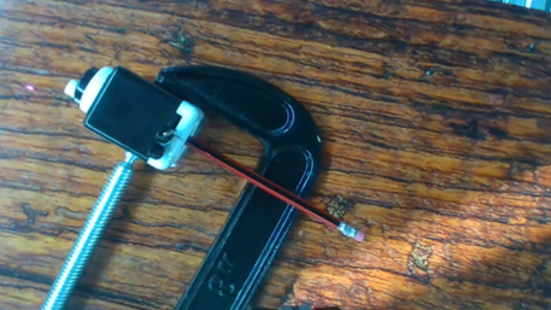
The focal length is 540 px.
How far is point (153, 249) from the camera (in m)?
0.416
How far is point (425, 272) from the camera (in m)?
0.430
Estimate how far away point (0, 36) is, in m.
0.405
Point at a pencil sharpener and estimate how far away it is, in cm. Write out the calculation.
Position in the image: (147, 121)
Edges: (78, 79), (185, 143)
Size in pixels = √((185 - 78)² + (143 - 79)²) = 125 px
Actual size ≈ 7.6 cm
Distance = focal length × actual size / size in pixels = 540 × 7.6 / 125 = 32.8 cm
